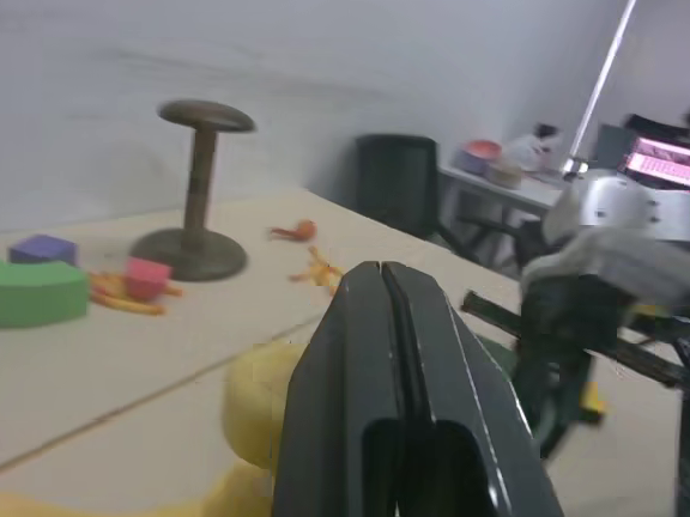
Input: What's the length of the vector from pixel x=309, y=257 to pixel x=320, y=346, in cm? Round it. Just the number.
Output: 61
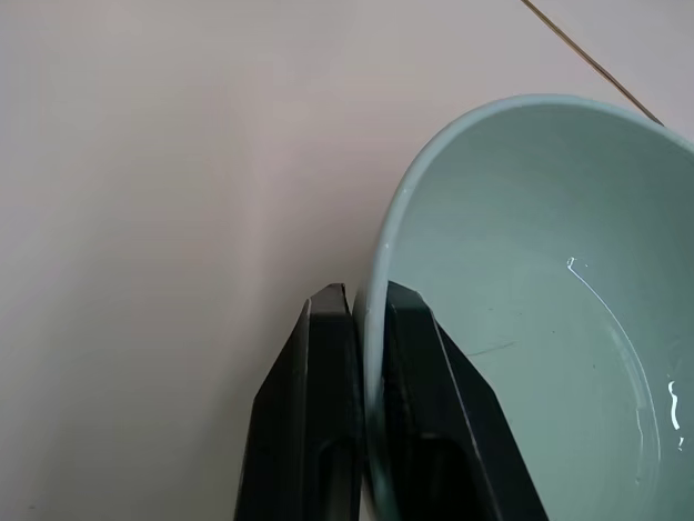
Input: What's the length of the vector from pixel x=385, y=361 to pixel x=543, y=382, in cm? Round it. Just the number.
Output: 9
